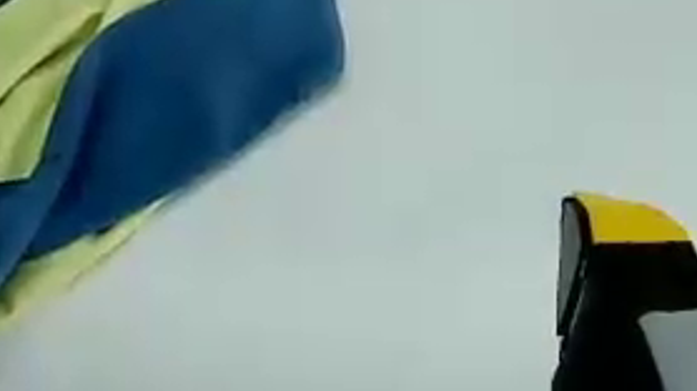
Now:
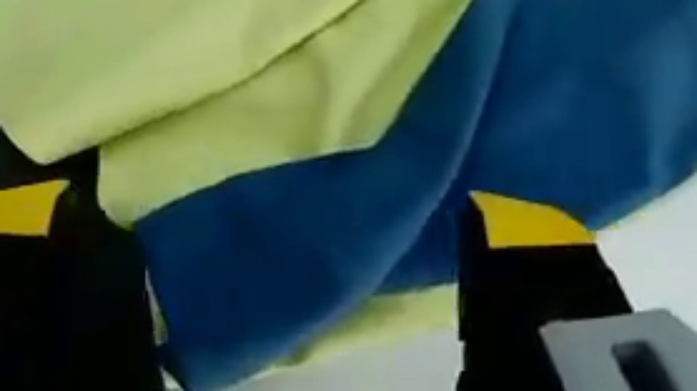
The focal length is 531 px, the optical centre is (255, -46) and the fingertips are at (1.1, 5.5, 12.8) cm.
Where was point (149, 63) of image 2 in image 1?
out of view
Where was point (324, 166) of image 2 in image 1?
out of view
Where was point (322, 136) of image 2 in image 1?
out of view
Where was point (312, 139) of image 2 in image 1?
out of view
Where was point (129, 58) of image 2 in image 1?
out of view
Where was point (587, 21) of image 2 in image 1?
[164, 63]
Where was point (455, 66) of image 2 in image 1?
[65, 115]
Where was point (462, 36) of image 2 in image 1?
[67, 96]
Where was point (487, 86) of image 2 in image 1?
[84, 119]
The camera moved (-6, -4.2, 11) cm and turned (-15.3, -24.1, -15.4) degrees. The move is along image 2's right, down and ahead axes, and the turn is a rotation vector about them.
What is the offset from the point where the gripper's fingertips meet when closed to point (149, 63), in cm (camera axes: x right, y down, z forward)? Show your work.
Match in image 1: out of view, so can't triangulate
Estimated depth ≈ 18.8 cm
Right of the camera ≈ -3.9 cm
Down from the camera ≈ 4.0 cm
Offset = (right, down, depth) - fingertips = (-3.9, 4.0, 18.8) - (1.1, 5.5, 12.8) = (-5.0, -1.5, 6.0) cm
If I closed now, would that point be between the fingertips? no
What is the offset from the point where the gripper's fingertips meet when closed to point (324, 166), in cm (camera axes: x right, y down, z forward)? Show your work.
Match in image 1: out of view, so can't triangulate
Estimated depth ≈ 15.2 cm
Right of the camera ≈ 2.1 cm
Down from the camera ≈ 6.5 cm
Offset = (right, down, depth) - fingertips = (2.1, 6.5, 15.2) - (1.1, 5.5, 12.8) = (1.0, 1.0, 2.4) cm
If I closed now, would that point be between the fingertips? no
